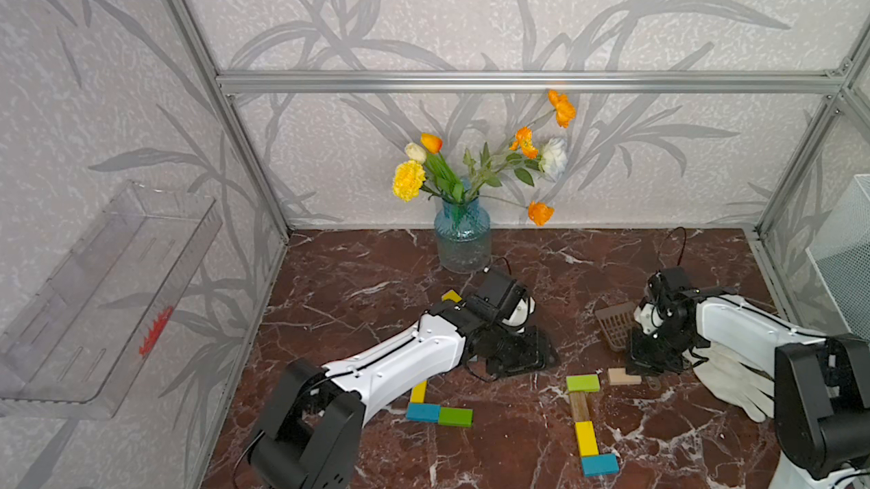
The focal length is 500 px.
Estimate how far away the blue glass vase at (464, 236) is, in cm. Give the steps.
Opposite edges: (436, 236), (491, 236)
True size: about 11.7 cm
Size in pixels = 491 - 436 = 55 px
Distance from the camera = focal length * true size / size in pixels = 500 * 11.7 / 55 = 106.4 cm
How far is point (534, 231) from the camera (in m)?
1.239
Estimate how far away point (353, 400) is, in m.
0.477
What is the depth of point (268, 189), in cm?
115.3
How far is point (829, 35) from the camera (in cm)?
91.6
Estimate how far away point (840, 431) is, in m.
0.503
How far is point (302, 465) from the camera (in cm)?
46.7
